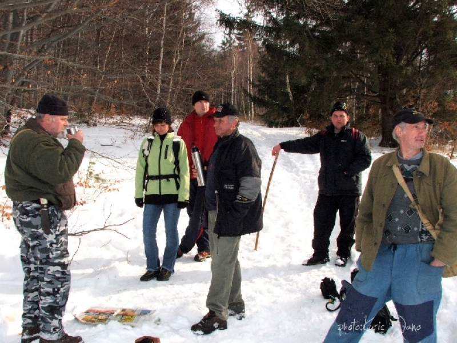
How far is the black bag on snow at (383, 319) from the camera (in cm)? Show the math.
Edge pixels: (388, 308), (369, 329)
True size ≈ 23.7 cm
Size in pixels = √((388 − 369)² + (329 − 308)²) = 28 px
Focal length ≈ 380 px
Depth = focal length × true size / size in pixels = 380 × 23.7 / 28 = 321.6 cm
